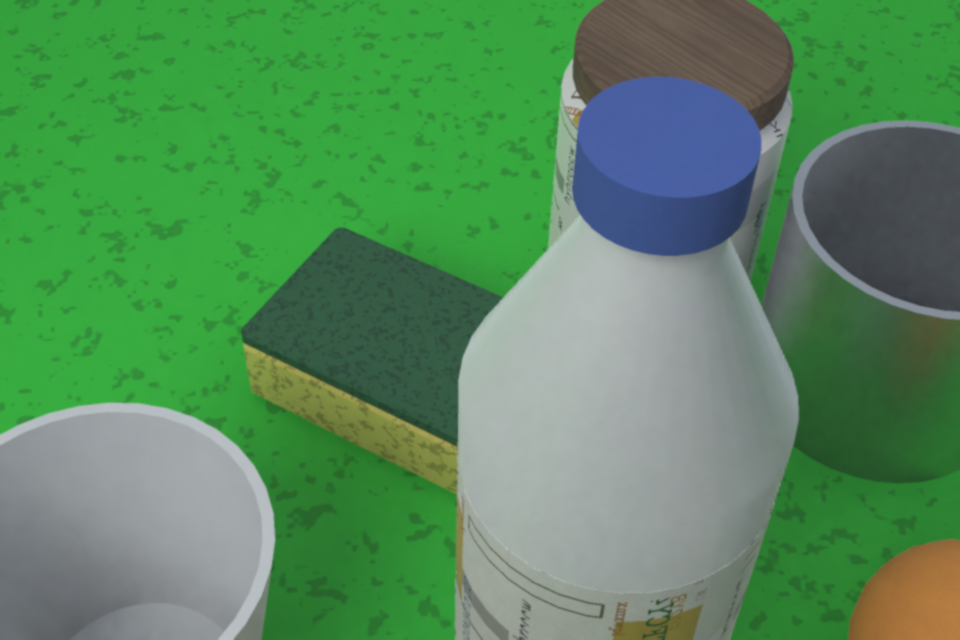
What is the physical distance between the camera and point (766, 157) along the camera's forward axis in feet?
1.35

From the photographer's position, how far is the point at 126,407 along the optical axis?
1.157 ft

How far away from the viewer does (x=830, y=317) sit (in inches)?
15.78

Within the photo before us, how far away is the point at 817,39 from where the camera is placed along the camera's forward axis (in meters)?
0.60

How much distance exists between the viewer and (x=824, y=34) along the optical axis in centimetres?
60.0

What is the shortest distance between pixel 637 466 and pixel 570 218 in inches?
8.35

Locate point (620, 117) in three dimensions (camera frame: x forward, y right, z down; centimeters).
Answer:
(22.1, 2.3, -3.3)

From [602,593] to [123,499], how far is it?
0.16 meters

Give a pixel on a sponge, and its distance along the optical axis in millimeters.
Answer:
(370,350), 429 millimeters

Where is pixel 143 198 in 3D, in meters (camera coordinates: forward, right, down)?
(0.521, -0.131, -0.047)

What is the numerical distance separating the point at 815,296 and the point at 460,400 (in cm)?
17.5

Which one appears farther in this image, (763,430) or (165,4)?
(165,4)

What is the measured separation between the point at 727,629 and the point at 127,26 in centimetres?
41.3

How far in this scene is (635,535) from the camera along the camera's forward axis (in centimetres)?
24.6

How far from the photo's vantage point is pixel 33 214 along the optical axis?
0.51 meters

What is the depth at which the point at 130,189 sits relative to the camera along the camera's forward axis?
0.52 m

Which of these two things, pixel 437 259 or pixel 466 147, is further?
pixel 466 147

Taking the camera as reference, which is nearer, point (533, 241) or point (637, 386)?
point (637, 386)
